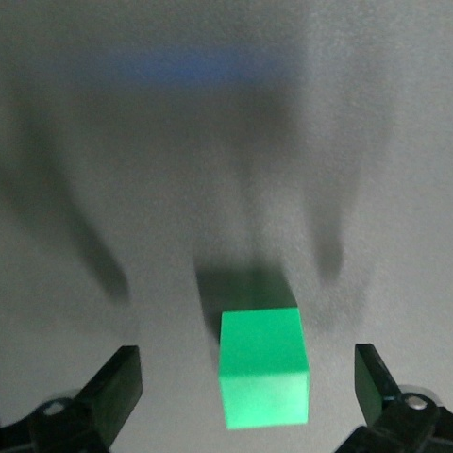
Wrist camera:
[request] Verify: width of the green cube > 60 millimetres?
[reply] no
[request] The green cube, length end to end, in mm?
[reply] approximately 47 millimetres
